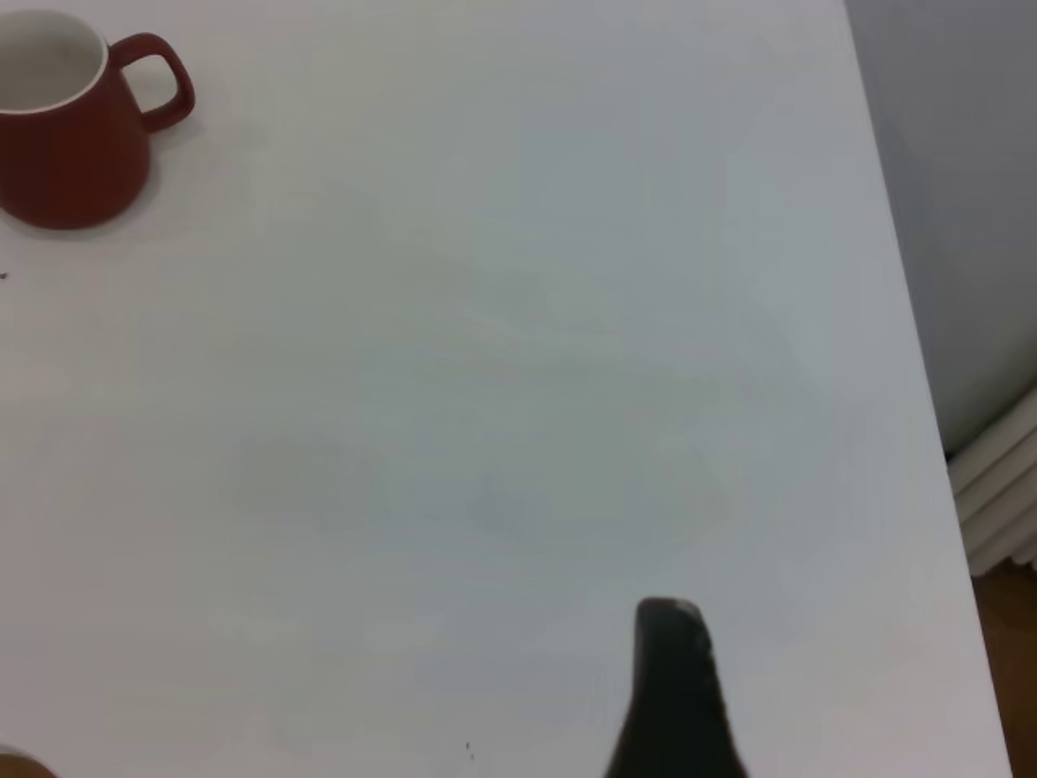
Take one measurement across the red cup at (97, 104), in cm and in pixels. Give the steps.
True size: about 10.1 cm
Edges: (97, 34), (97, 222)
Size in pixels = 222 - 34 = 188 px
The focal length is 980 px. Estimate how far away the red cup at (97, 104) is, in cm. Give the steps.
Depth = focal length * true size / size in pixels = 980 * 10.1 / 188 = 52.6 cm
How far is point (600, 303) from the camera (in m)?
0.569
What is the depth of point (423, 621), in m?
0.468
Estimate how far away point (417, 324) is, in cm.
55.1
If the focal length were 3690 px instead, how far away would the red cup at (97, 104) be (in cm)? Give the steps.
Depth = focal length * true size / size in pixels = 3690 * 10.1 / 188 = 198.2 cm
